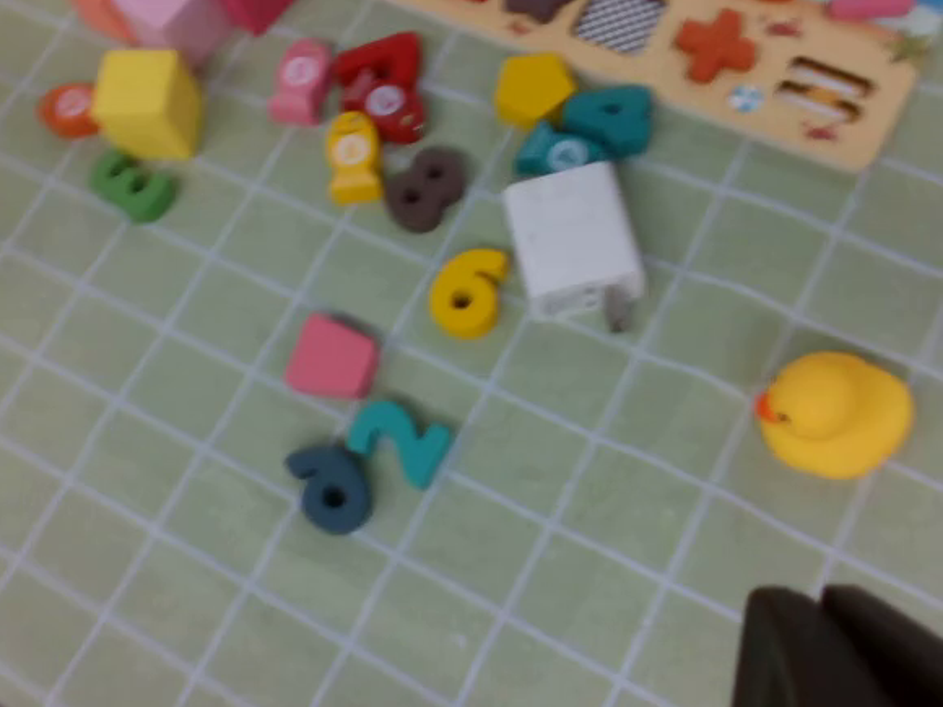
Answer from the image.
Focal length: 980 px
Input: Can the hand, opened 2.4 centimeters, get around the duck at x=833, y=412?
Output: no
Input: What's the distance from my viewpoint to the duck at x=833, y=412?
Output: 35.0 centimeters
